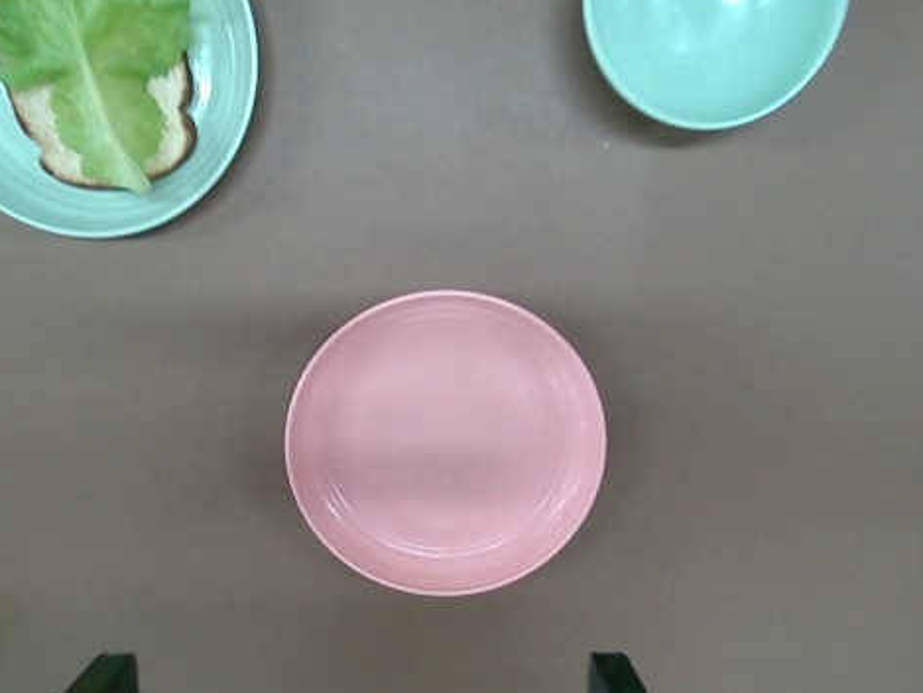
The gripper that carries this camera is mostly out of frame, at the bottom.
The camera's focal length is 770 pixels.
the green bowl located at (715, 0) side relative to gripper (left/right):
Right.
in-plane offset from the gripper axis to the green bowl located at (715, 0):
0.18 m to the right, then 0.25 m up.
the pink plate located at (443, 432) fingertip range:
0.33 m.
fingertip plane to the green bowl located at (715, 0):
0.28 m.
